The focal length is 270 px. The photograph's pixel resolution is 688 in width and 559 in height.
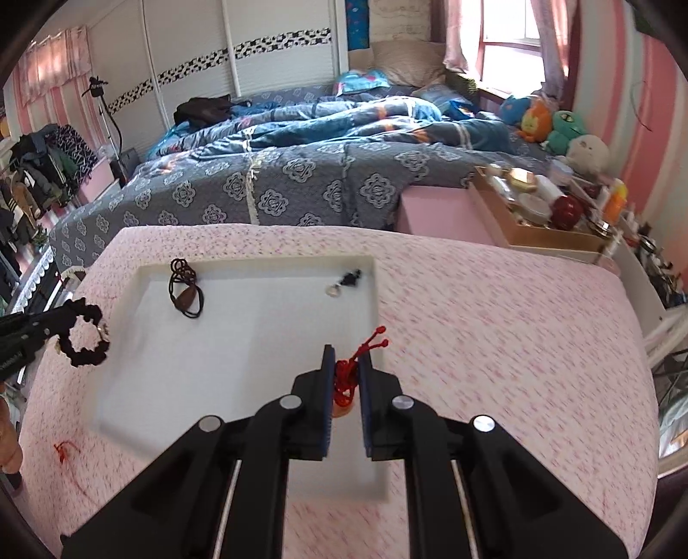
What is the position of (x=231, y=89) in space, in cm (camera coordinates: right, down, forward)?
(-110.5, -187.5, 188.9)

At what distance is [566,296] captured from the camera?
272 mm

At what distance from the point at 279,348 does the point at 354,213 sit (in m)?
0.500

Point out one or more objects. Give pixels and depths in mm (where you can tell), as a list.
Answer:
- cluttered wooden box (538,219): 394 mm
- pink flowered table cover (495,323): 261 mm
- red knotted cord charm (351,374)
- blue quilt (301,133): 1067 mm

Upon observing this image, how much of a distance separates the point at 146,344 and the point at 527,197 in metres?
0.675

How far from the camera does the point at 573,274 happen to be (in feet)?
0.968

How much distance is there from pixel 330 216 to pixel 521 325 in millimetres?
553

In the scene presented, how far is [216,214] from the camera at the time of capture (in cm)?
67.8

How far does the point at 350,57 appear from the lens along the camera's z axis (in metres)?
1.752

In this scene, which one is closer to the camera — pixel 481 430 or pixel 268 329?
pixel 481 430

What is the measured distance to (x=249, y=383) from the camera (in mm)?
229

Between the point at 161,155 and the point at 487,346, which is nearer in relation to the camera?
the point at 487,346

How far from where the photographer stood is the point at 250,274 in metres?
0.309

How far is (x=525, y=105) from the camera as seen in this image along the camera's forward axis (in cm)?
81.5

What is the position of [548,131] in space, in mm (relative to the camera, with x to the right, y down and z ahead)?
(826, -614, 704)

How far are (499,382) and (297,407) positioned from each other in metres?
0.230

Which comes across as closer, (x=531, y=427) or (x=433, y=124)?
(x=531, y=427)

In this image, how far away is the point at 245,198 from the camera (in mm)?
647
